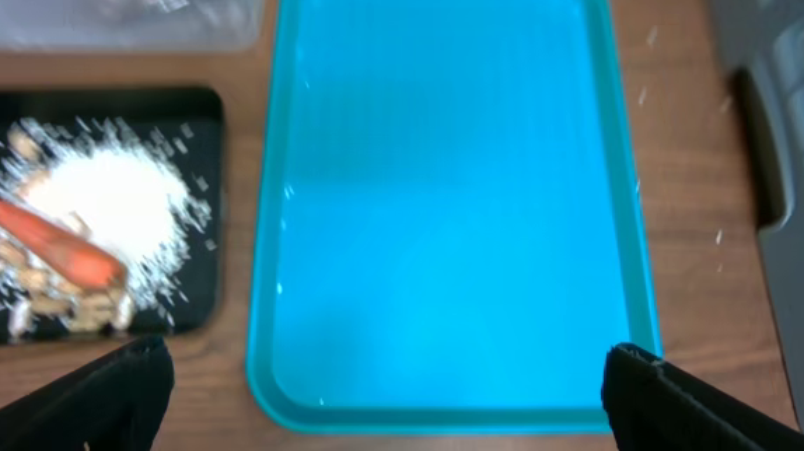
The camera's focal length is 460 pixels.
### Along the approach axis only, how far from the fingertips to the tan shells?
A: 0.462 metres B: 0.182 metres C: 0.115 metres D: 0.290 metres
B

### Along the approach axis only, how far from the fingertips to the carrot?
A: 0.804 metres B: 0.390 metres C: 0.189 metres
C

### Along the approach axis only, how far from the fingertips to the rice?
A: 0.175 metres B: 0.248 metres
B

